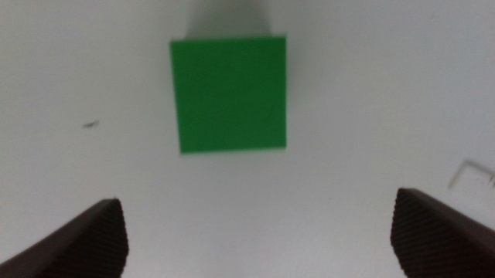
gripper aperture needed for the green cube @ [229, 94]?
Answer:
approx. 5.0 centimetres
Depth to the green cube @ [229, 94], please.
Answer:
approx. 15.5 centimetres
